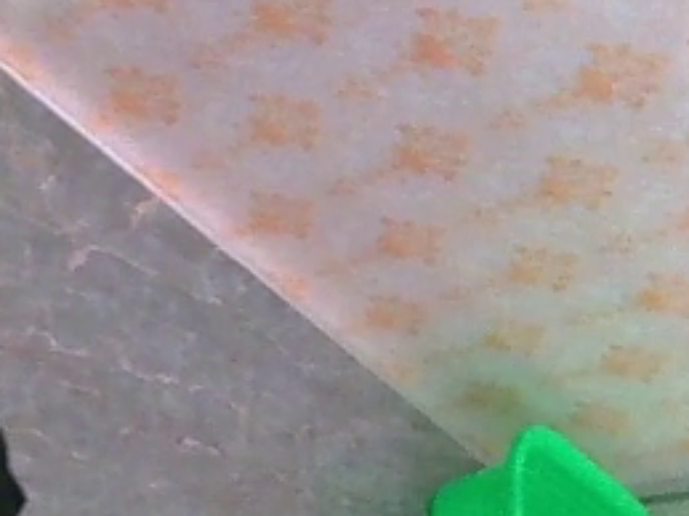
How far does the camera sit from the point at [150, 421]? Somewhere near 64.6 centimetres.
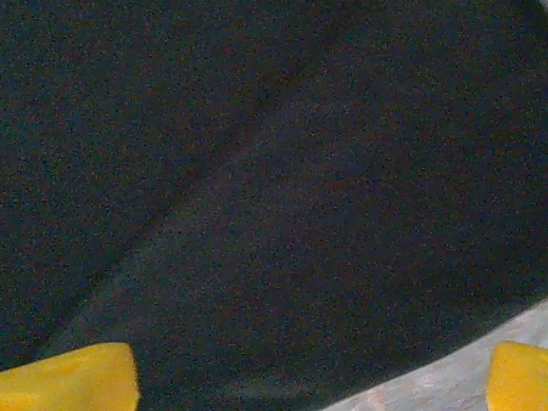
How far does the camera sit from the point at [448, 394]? Somewhere near 22.0 centimetres.
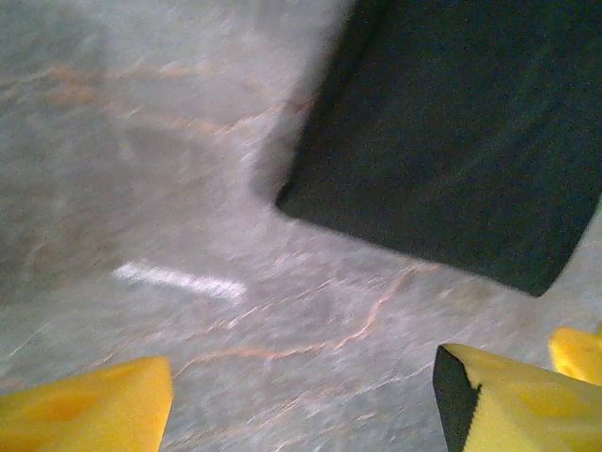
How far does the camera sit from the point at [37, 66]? Somewhere near 8.8 centimetres.
